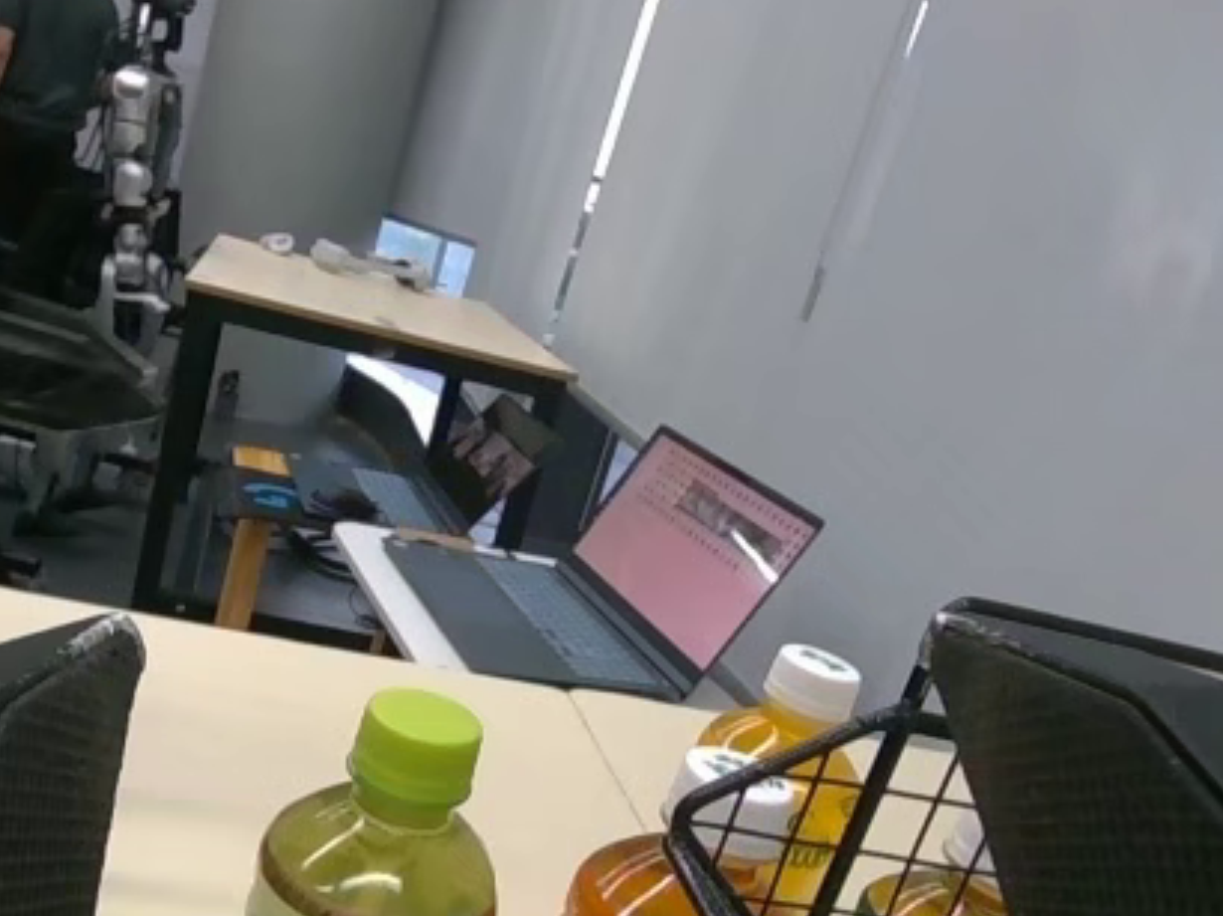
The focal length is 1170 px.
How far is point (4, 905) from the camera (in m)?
0.073
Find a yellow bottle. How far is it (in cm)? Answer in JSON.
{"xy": [809, 684], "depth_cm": 38.8}
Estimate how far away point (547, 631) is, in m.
1.204
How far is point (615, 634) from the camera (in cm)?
124.4
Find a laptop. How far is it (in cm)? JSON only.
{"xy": [690, 544], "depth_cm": 126.1}
